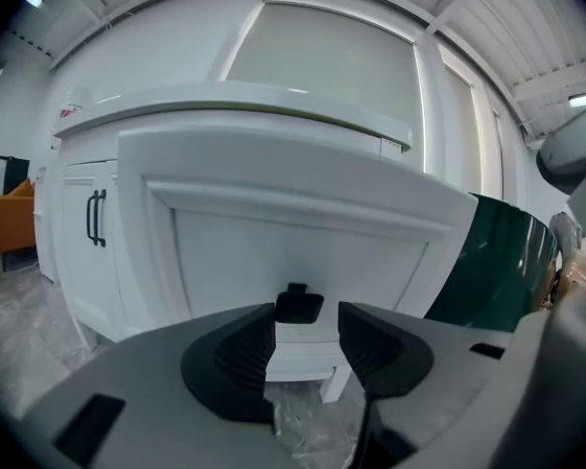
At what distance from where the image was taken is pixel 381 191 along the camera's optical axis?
84 millimetres

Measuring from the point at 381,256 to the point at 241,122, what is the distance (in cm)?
27.8

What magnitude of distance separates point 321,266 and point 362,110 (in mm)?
302

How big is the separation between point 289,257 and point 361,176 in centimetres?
6.4

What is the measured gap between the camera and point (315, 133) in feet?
0.77

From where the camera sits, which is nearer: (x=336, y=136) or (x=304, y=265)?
(x=304, y=265)

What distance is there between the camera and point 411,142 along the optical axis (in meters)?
0.25

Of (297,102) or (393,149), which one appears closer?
(297,102)

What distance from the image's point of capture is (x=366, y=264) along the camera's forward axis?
9.9 cm

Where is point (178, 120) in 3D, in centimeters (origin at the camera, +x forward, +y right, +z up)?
(21.0, -20.8, 19.7)

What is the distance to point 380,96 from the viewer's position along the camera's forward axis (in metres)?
0.79

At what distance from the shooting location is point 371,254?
0.10 m

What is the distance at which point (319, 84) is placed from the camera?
2.511 feet

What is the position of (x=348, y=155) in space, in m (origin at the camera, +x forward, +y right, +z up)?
(0.076, 0.029, 0.043)

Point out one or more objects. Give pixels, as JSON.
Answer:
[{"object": "small dark handle", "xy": [298, 305]}]

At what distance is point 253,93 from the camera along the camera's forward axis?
0.20 meters

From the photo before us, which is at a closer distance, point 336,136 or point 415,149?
point 336,136

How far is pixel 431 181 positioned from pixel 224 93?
1.019 ft
